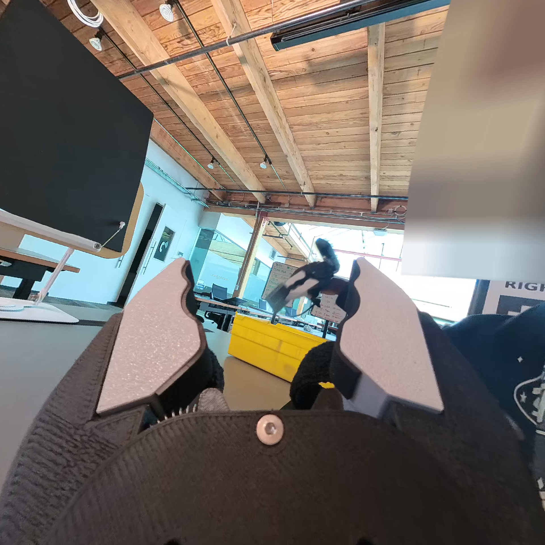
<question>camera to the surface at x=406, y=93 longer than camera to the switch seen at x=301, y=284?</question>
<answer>Yes.</answer>
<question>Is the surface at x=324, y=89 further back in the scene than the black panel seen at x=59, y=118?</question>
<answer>Yes.</answer>
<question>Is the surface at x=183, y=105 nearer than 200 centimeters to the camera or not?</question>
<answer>No.</answer>
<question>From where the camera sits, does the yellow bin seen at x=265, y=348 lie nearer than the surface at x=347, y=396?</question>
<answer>No.</answer>
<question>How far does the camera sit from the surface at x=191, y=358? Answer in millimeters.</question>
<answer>About 69 millimeters.</answer>
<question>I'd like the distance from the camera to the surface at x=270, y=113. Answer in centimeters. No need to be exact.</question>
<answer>About 290 centimeters.</answer>
